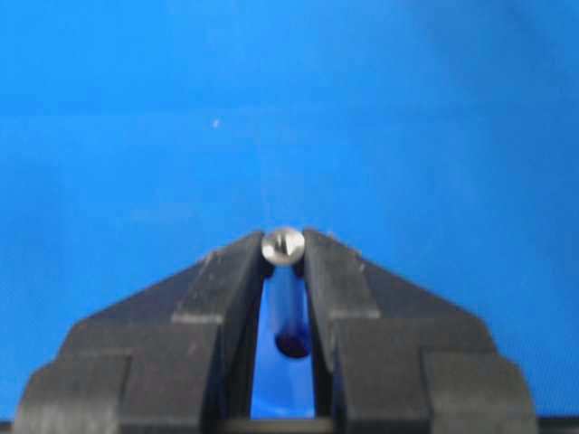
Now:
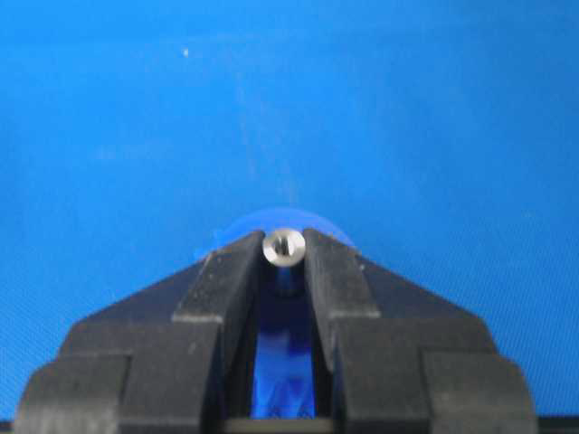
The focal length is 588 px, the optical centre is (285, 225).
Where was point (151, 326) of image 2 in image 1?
on the gripper
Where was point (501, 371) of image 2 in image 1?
on the gripper
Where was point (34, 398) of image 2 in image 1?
on the gripper
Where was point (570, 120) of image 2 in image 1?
[568, 178]
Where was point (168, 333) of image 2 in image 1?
on the gripper
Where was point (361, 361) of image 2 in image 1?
on the gripper
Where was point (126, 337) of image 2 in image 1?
on the gripper
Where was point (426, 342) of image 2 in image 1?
on the gripper
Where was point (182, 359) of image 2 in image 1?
on the gripper
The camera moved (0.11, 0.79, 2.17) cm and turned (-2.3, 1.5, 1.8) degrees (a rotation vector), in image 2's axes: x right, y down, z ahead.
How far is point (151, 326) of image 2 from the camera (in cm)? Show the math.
Match in image 1: it moves with the camera, so can't triangulate
Estimated depth ≈ 9.4 cm
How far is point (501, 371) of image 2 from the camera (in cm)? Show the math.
Match in image 1: it moves with the camera, so can't triangulate
Estimated depth ≈ 8.0 cm
